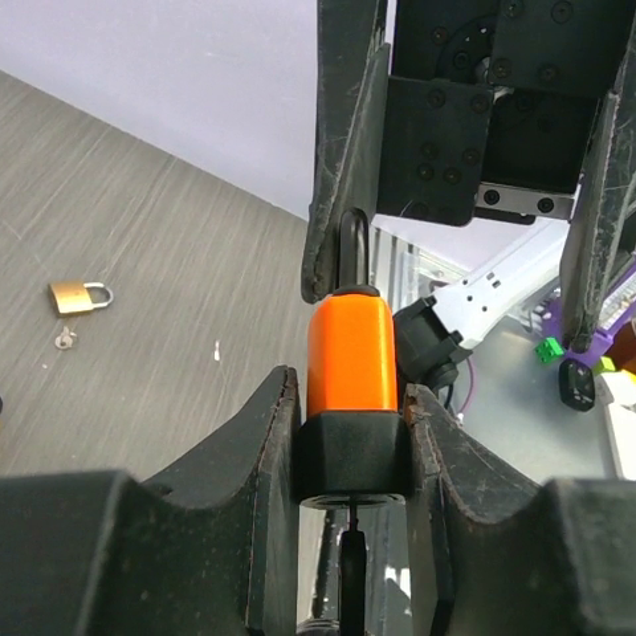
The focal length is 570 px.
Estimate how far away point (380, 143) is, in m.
0.19
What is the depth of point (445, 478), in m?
0.09
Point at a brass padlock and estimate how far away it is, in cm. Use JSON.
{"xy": [72, 290], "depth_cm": 56.3}
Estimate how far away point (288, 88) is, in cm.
74.8
